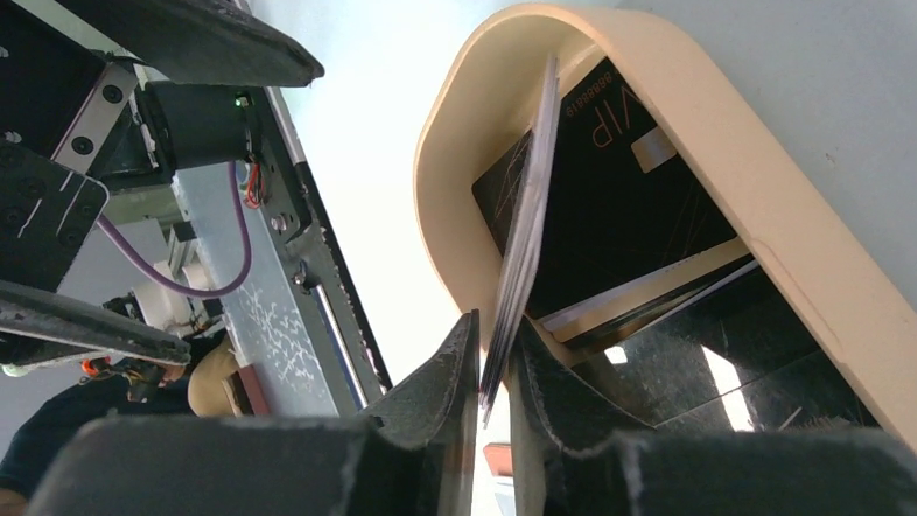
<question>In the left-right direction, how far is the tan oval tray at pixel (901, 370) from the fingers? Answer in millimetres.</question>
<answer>Maybe 76 millimetres to the right.</answer>
